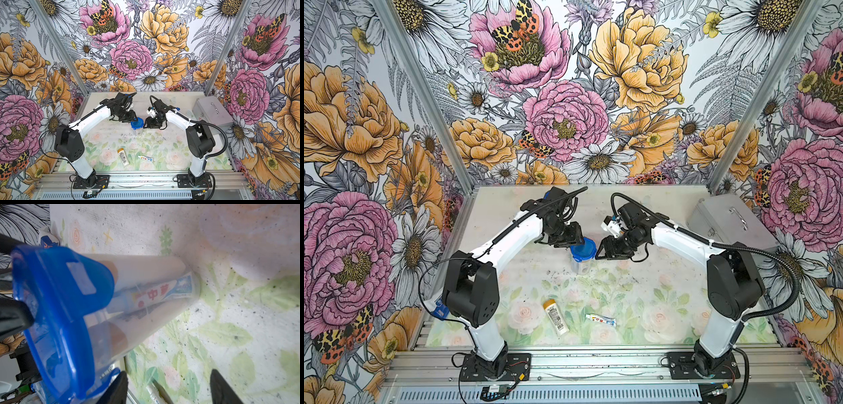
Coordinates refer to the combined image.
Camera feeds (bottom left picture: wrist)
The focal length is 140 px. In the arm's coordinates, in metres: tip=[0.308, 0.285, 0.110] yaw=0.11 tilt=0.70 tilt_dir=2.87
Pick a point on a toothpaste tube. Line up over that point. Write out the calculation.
Toothpaste tube: at (161, 293)
Spot straight below the gripper: (219, 325)
Gap right in the image ≈ -0.028 m
Gap up in the image ≈ 0.043 m
Image right, in the arm's axes = (cos(yaw), sin(yaw)) = (cos(0.11), sin(0.11)) = (0.994, 0.110)
Image up, in the arm's axes = (-sin(yaw), cos(yaw)) = (-0.110, 0.994)
Move = gap right × image right + gap up × image up = -0.028 × (0.994, 0.110) + 0.043 × (-0.110, 0.994) = (-0.033, 0.040) m
Goal = tip + move = (0.308, 0.285) + (-0.033, 0.040) = (0.275, 0.325) m
Distance to move = √((-0.033)² + 0.040²) = 0.052 m
Lined up already (within 0.02 m)? 0.052 ≥ 0.02, so no
